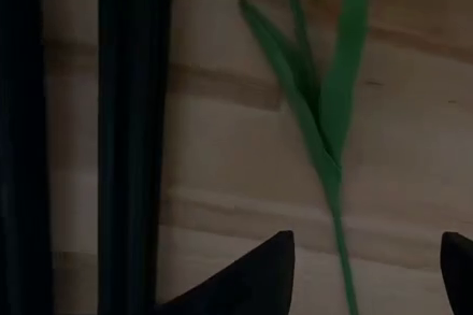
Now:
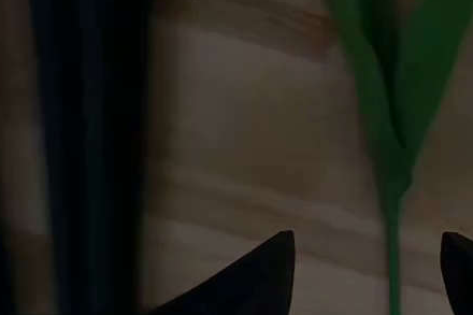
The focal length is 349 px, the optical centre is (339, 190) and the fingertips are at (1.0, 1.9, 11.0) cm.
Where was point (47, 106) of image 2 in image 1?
[105, 155]
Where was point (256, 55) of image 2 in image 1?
[233, 110]
